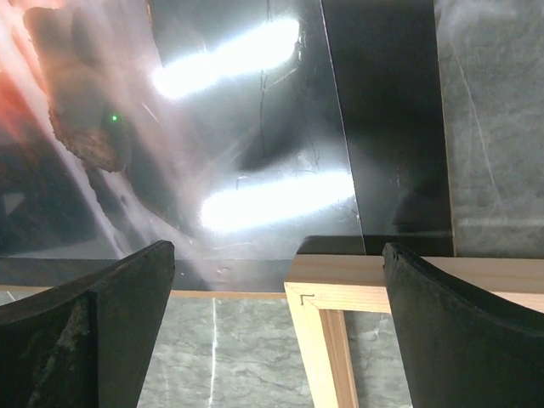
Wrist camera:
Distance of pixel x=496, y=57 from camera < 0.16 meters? Yep.
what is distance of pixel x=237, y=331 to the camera 0.241 meters.
